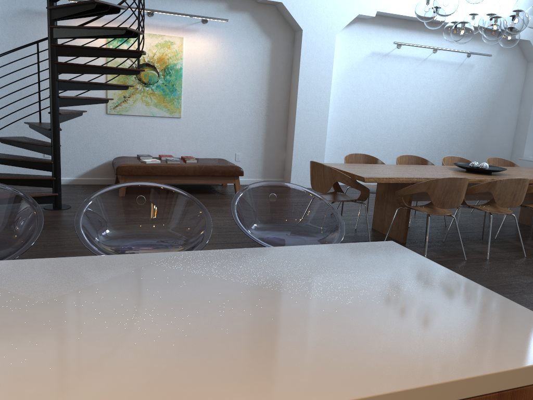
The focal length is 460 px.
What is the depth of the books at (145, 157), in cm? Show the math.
Edges: (136, 156), (153, 156)
Physical size ≈ 24.5 cm
Size in pixels = 153 − 136 = 17 px
Distance = focal length × physical size / size in pixels = 460 × 24.5 / 17 = 662.9 cm
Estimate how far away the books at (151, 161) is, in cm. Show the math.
Edges: (141, 161), (160, 160)
Physical size ≈ 27.5 cm
Size in pixels = √((160 − 141)² + (161 − 160)²) = 19 px
Distance = focal length × physical size / size in pixels = 460 × 27.5 / 19 = 665.8 cm
